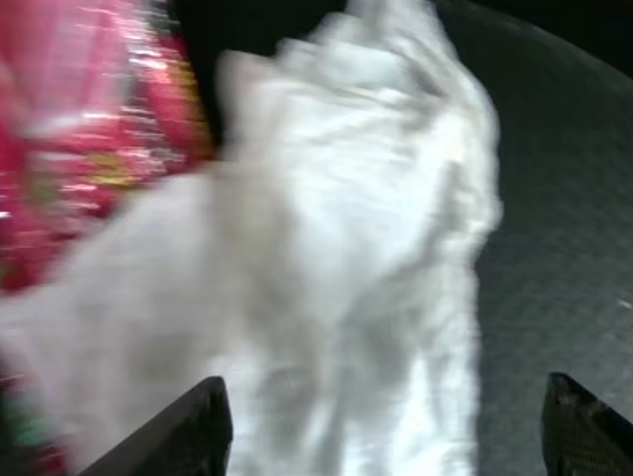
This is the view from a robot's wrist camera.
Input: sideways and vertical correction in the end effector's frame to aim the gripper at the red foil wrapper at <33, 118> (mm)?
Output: Left: 68 mm and up: 45 mm
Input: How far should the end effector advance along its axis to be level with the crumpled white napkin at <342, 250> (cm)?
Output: 3 cm
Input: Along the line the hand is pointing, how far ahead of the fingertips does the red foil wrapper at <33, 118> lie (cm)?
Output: 3 cm
